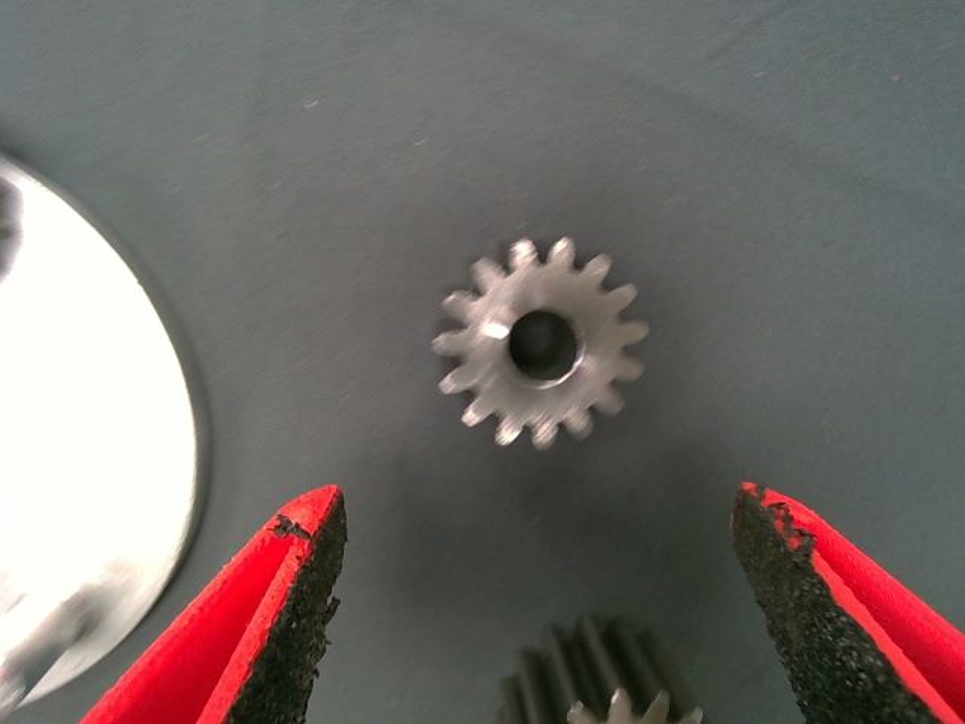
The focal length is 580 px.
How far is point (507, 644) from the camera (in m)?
0.156
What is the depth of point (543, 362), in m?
0.136
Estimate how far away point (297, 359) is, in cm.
13.4
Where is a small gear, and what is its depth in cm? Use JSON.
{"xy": [540, 343], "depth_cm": 13.6}
